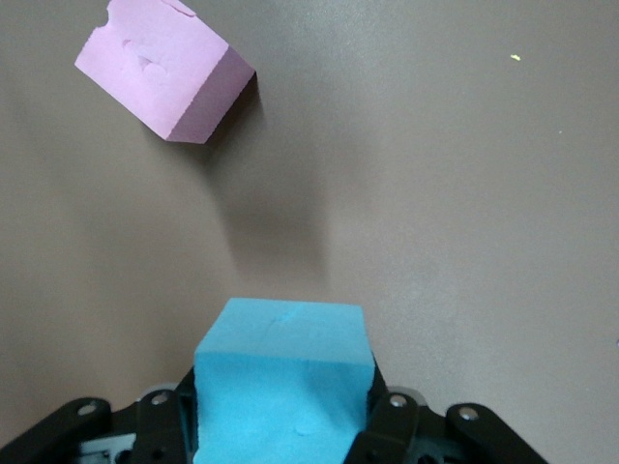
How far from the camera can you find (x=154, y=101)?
196 millimetres

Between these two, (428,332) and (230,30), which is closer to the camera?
(230,30)

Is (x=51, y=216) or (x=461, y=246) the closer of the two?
(x=461, y=246)

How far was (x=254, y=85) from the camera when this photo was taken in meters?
0.25

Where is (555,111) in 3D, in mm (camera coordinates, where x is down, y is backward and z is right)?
(-78, -231, 151)

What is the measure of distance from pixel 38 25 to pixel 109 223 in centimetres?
14.0

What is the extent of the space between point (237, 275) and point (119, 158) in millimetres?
118

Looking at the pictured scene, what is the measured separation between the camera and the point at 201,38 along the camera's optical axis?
187mm

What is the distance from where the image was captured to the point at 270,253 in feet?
0.88

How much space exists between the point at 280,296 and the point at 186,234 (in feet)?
0.27

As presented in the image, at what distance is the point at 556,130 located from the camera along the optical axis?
233 millimetres

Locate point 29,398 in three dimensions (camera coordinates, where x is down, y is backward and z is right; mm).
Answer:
(137, -313, -238)

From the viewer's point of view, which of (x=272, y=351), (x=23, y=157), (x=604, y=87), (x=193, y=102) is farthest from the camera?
(x=23, y=157)

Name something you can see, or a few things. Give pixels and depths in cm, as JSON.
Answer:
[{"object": "blue cube", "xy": [282, 372], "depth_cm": 12.0}, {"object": "lone pink cube", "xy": [160, 72], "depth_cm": 19.2}]

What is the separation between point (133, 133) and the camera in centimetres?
26.0

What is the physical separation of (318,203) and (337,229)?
0.87 inches

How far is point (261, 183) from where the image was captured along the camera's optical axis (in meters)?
0.26

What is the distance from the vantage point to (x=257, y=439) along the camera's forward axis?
0.12 metres
